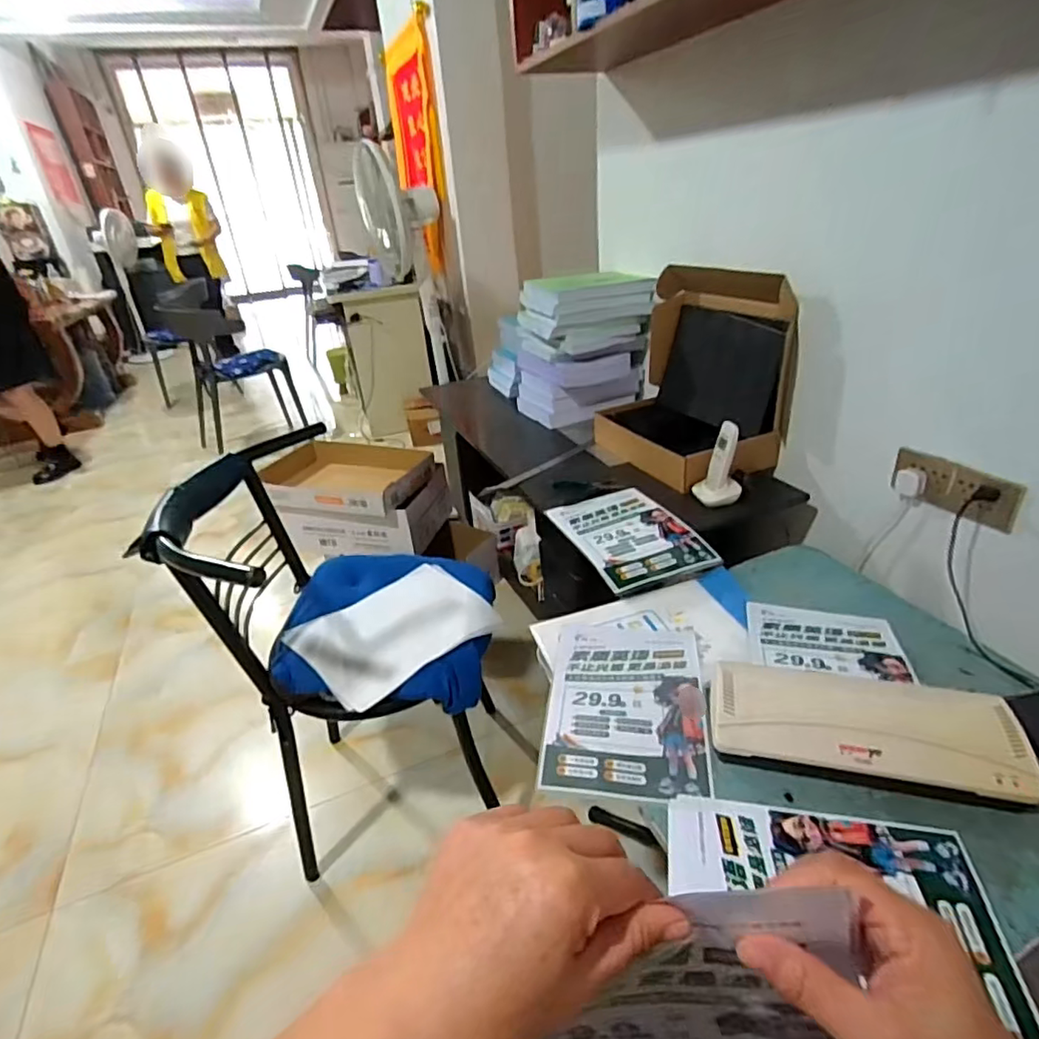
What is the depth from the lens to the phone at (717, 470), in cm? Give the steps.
Edges: (737, 425), (700, 503)
Actual size parallel to the image plane ≈ 17.3 cm
Size in the image = √((737 - 700)² + (503 - 425)²) = 86 px
Focal length ≈ 580 px
Depth = focal length × actual size / size in the image = 580 × 17.3 / 86 = 116.7 cm
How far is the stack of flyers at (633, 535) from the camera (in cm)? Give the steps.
Edges: (544, 513), (722, 562)
Actual size parallel to the image plane ≈ 35.9 cm
Size in the image = √((722 - 544)² + (562 - 513)²) = 185 px
Depth = focal length × actual size / size in the image = 580 × 35.9 / 185 = 112.6 cm
